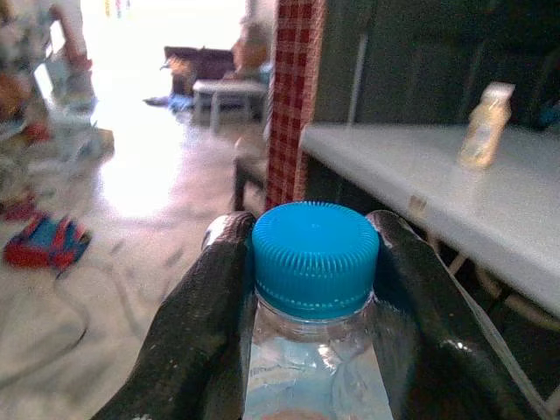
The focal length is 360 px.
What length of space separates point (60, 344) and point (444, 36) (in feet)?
4.19

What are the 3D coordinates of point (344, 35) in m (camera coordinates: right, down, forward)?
(0.130, -0.345, 0.722)

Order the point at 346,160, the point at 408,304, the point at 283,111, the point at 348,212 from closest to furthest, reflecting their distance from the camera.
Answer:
1. the point at 408,304
2. the point at 348,212
3. the point at 346,160
4. the point at 283,111

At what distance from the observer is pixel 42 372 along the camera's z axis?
906mm

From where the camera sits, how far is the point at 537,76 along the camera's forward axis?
101.1cm

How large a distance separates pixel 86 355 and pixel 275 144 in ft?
2.50

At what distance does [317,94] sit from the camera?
75.4 centimetres

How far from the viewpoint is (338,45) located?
0.73 meters

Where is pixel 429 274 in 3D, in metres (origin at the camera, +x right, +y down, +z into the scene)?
(0.028, 0.013, 0.066)

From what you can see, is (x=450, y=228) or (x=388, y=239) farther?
(x=450, y=228)

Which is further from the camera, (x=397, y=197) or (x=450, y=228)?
(x=397, y=197)

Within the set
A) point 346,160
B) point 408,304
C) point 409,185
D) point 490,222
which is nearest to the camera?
point 408,304

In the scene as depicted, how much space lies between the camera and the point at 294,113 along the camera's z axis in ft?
2.56

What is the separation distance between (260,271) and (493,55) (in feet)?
3.52

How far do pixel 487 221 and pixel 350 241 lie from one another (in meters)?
0.37

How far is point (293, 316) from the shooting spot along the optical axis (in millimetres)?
75

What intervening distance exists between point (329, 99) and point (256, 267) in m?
0.74

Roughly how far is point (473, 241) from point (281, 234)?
14.14 inches

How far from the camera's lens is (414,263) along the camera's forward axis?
69mm

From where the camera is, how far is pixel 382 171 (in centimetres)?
50.5

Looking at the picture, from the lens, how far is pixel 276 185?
2.962ft

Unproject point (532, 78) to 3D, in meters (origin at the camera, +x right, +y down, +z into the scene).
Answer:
(0.715, -0.358, 1.005)
